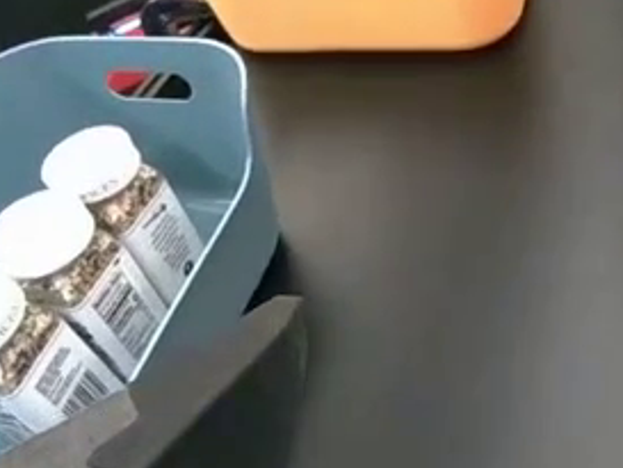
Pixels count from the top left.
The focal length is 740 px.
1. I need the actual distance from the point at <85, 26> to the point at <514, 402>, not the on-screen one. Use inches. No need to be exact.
Around 67 in.
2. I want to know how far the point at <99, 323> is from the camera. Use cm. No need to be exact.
Its depth is about 38 cm.
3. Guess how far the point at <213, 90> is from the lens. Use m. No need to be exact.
The camera is 0.43 m from the point at <213, 90>.
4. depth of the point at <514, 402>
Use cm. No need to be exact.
Estimated at 35 cm.
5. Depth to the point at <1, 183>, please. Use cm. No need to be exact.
Around 48 cm.
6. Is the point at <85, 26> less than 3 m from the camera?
yes
